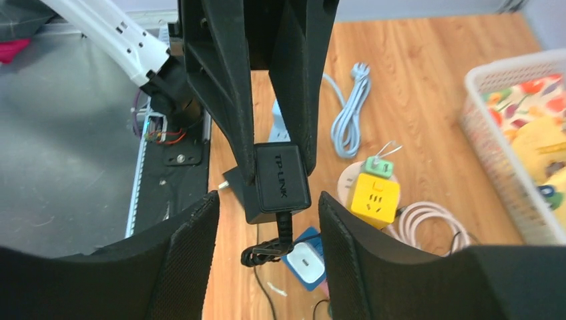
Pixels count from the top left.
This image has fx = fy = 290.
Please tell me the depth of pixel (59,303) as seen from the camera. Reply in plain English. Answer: About 4.6 centimetres from the camera.
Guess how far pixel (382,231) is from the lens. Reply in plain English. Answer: Approximately 45.8 centimetres.
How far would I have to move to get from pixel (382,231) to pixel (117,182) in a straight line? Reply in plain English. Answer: I'd say 46.1 centimetres.
